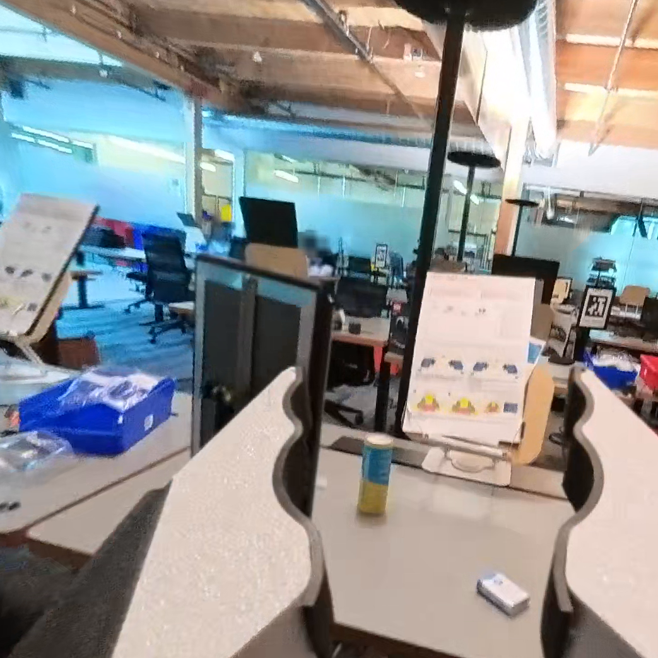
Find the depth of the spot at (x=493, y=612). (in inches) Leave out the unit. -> 27.2
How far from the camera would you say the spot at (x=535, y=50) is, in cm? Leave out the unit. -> 376.3
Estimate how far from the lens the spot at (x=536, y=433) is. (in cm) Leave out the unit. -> 108.0
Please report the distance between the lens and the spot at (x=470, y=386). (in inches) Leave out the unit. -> 46.3
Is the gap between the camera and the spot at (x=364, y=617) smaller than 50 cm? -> no
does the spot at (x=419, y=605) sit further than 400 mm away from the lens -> yes
